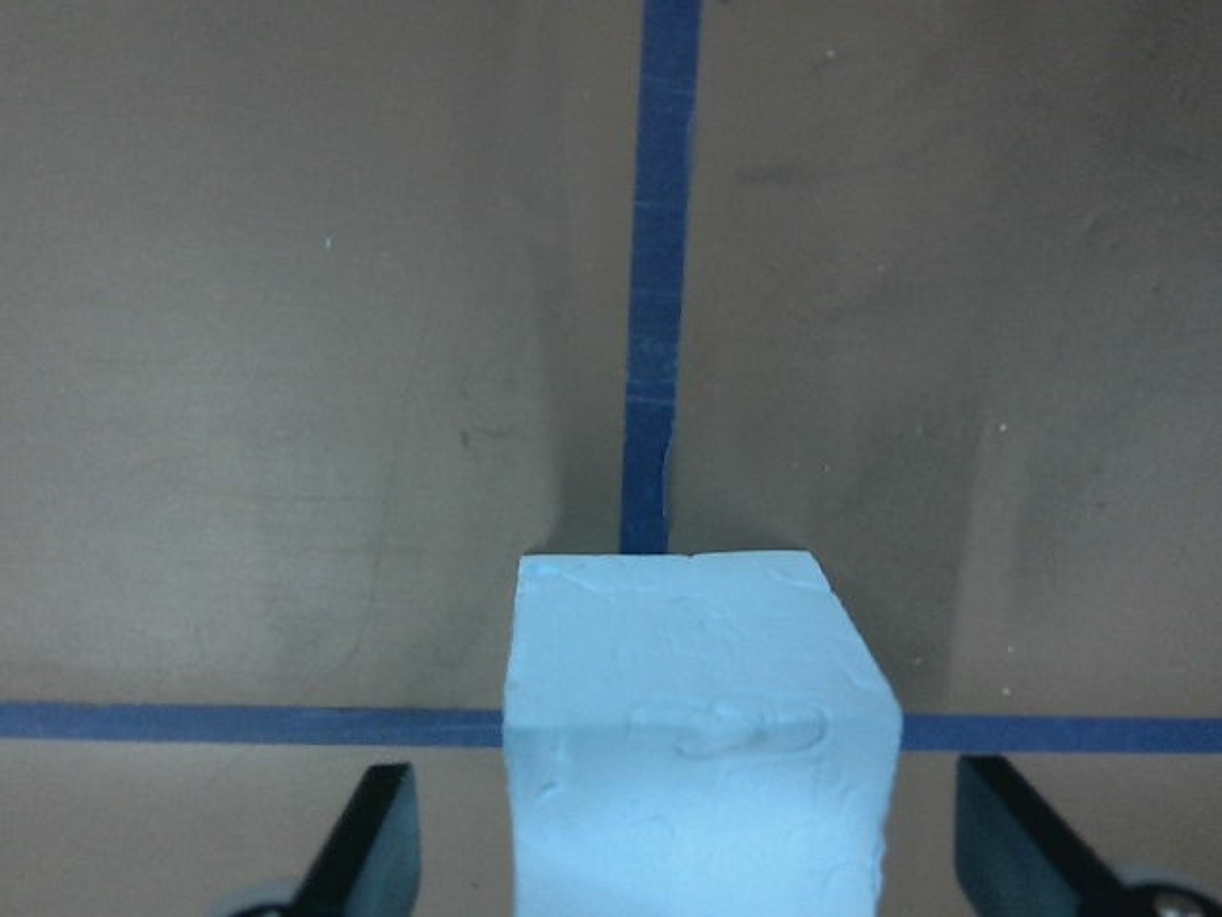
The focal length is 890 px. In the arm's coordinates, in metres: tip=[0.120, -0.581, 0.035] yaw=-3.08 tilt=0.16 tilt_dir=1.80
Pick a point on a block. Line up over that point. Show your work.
Block: pixel (701, 711)
Going straight down, the gripper lands at: (680, 778)
Offset right in the image ≈ 0.002 m
Offset up in the image ≈ 0.027 m
Image right, in the arm's axes = (cos(yaw), sin(yaw)) = (cos(-3.08), sin(-3.08)) = (-0.998, -0.062)
Image up, in the arm's axes = (-sin(yaw), cos(yaw)) = (0.062, -0.998)
Move = offset right · image right + offset up · image up = 0.002 · (-0.998, -0.062) + 0.027 · (0.062, -0.998) = (0.000, -0.027) m
Target = tip + move = (0.120, -0.581) + (0.000, -0.027) = (0.120, -0.608) m
Length of the move = √(0.000² + (-0.027)²) = 0.027 m
Lined up before the move (within 0.02 m)? 0.027 ≥ 0.02, so no
